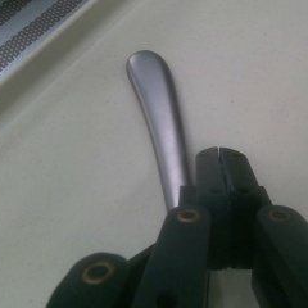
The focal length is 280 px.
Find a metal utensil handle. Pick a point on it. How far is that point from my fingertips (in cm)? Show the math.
Where the fingertips would meet: at (215, 172), depth ~ 11.4 cm
Metal utensil handle: at (159, 109), depth ~ 12.2 cm
Ahead = object depth - fingertip depth = 12.2 - 11.4 = 0.8 cm
Right of the fingertips ~ -2.3 cm
Down from the fingertips ~ -2.7 cm
Straight-line distance = sqrt(ahead**2 + right**2 + down**2) = sqrt(0.8**2 + (-2.3)**2 + (-2.7)**2) = 3.6 cm
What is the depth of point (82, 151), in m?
0.119
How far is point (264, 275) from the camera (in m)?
0.069
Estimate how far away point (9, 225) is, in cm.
11.0
